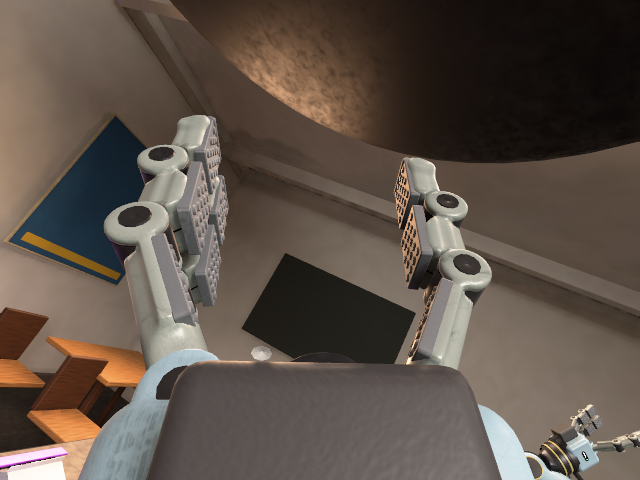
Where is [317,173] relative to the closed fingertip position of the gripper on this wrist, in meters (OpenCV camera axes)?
(-0.028, -0.820, 4.283)

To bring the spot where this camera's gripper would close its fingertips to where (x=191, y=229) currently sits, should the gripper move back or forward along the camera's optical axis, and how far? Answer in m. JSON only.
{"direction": "back", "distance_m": 0.047}

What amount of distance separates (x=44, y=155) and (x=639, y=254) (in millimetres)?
4947

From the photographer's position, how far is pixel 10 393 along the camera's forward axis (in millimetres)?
3108

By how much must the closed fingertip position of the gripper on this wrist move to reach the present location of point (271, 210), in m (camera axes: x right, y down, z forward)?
(-0.698, -0.402, 4.899)

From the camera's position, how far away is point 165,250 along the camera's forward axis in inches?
3.17

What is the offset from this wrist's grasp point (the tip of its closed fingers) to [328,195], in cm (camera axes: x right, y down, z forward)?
(10.2, -49.3, 390.8)

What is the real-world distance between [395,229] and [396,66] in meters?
3.72

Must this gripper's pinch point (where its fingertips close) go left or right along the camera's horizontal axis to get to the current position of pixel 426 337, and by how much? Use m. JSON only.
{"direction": "right", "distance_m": 0.029}

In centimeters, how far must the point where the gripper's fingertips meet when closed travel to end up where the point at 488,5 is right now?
84.7

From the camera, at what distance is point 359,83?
1.12 meters

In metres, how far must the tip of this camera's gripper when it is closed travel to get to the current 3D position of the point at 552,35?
0.87

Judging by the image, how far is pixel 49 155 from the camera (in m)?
2.86

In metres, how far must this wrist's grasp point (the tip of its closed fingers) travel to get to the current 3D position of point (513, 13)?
0.85

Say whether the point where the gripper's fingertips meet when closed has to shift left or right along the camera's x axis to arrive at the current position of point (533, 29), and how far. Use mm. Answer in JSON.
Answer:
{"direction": "right", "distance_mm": 458}

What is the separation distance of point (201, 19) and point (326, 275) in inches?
134.33

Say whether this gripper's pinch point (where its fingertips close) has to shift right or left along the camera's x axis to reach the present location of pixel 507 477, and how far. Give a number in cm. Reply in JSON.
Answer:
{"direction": "right", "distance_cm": 3.0}

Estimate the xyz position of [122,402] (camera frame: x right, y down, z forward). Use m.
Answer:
(-2.368, 1.948, 4.177)

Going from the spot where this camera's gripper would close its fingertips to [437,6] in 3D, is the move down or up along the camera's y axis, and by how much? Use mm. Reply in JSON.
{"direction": "up", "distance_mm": 508}

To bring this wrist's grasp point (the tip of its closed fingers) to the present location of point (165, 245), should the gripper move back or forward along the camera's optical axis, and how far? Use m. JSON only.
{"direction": "back", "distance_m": 0.062}
